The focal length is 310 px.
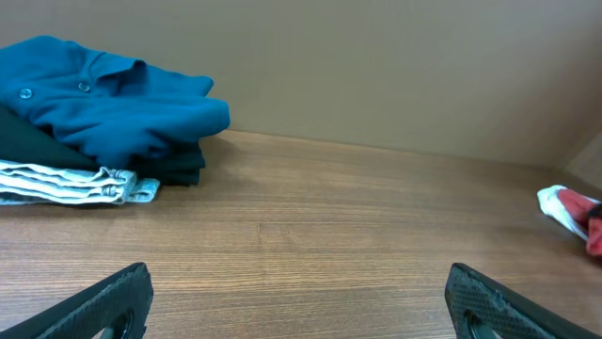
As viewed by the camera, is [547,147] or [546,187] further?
[547,147]

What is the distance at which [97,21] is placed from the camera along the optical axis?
47.0 cm

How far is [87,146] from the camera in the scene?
32.1 centimetres

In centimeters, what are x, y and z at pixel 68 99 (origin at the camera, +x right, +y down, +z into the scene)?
(-26.7, -8.1, 34.6)

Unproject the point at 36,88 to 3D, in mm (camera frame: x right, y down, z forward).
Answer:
(-298, -92, 339)

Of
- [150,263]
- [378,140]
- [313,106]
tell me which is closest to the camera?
[150,263]

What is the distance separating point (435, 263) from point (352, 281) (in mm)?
133

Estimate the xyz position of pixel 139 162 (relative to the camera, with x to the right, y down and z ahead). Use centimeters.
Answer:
(-18.7, -0.9, 35.1)

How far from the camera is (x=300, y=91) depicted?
60.0 cm

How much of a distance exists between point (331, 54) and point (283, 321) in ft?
1.523

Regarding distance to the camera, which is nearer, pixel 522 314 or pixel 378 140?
pixel 522 314

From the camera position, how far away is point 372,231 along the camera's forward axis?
43.0 centimetres

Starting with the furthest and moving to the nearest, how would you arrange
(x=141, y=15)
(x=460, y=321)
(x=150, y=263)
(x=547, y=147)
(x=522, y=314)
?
(x=547, y=147) → (x=141, y=15) → (x=150, y=263) → (x=460, y=321) → (x=522, y=314)

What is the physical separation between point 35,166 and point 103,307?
33.4 cm

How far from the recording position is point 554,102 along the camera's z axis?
738 mm

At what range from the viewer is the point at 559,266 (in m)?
0.458

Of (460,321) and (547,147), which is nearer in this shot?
(460,321)

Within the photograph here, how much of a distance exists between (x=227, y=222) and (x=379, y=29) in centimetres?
44.0

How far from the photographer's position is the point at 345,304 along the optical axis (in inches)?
12.26

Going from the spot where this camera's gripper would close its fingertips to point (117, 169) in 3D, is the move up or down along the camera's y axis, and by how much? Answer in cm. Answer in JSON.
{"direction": "up", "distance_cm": 3.5}

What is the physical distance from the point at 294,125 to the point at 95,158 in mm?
385

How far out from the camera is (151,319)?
0.831 feet

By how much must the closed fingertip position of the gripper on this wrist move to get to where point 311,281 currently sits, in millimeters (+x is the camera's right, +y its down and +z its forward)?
(12, 86, 233)

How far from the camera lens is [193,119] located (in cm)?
35.7

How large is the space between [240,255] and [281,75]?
0.363 metres

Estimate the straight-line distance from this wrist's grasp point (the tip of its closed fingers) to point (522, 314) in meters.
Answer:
0.057

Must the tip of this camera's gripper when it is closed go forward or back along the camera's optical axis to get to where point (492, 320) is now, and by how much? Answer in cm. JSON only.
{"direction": "back", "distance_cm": 2.2}
